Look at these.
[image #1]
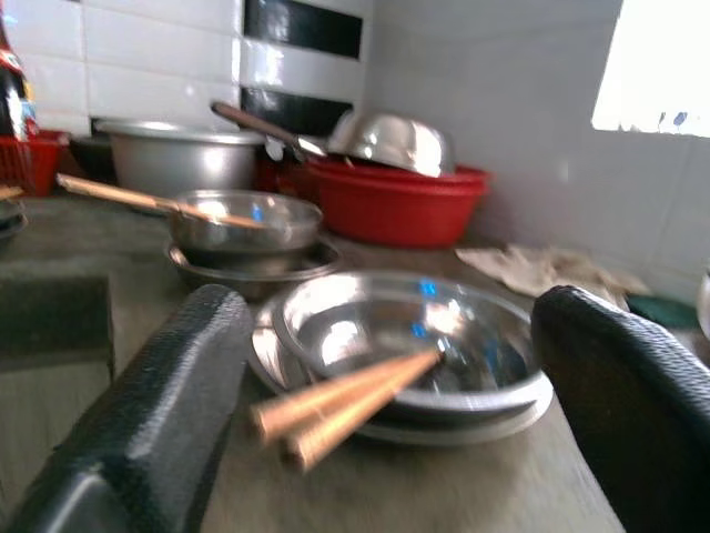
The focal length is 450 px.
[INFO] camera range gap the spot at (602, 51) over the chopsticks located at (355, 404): 45 cm
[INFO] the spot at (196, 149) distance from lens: 61 cm
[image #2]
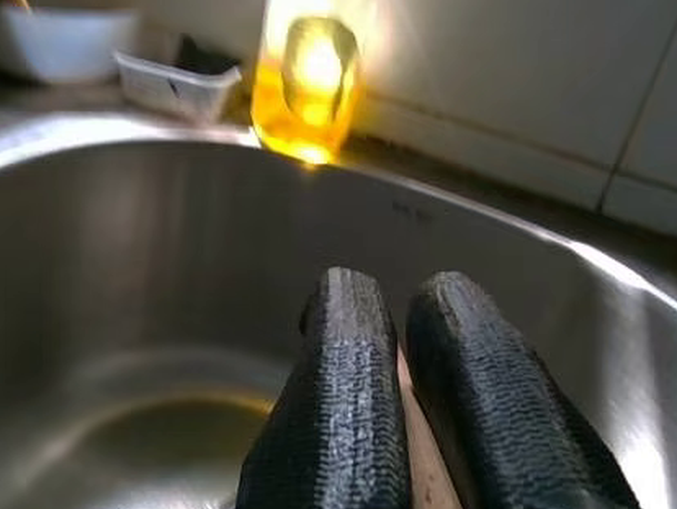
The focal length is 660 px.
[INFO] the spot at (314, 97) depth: 44 cm
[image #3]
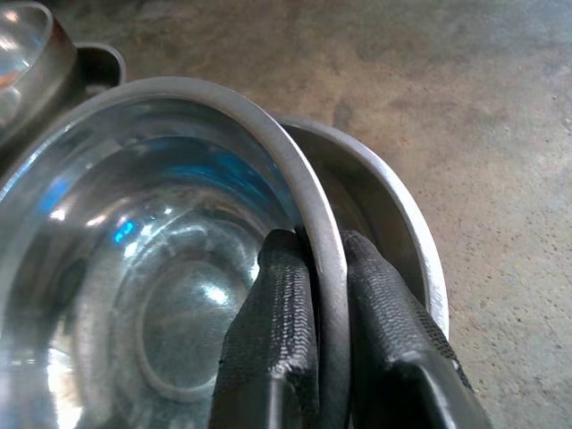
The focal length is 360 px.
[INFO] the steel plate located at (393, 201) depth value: 14 cm
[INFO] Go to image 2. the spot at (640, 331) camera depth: 39 cm
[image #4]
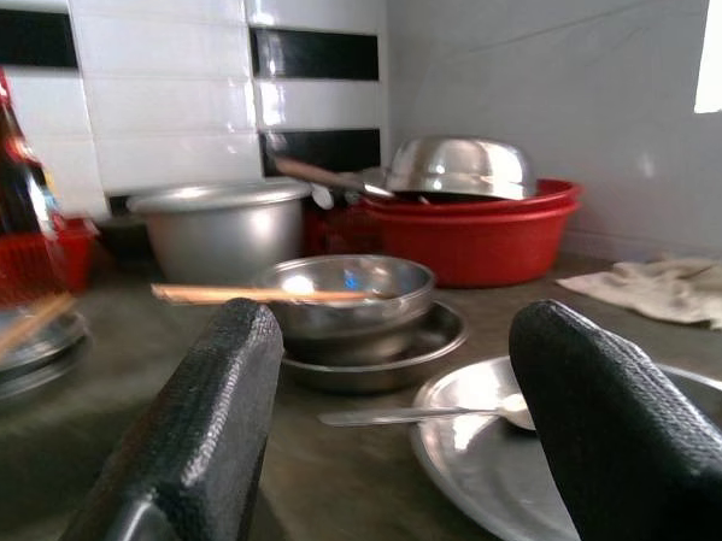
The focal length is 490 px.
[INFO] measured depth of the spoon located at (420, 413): 27 cm
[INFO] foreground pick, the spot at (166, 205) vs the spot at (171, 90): the spot at (166, 205)
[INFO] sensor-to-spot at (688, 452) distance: 6 cm
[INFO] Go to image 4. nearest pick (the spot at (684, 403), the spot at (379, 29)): the spot at (684, 403)
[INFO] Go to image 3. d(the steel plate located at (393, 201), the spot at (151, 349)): 11 cm
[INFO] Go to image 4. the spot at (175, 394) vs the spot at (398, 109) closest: the spot at (175, 394)
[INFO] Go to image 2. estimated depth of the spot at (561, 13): 43 cm
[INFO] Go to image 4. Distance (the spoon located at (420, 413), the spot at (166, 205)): 42 cm
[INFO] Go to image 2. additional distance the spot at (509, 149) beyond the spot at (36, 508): 7 cm
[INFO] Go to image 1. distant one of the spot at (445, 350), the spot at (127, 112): the spot at (127, 112)
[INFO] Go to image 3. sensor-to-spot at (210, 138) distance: 13 cm
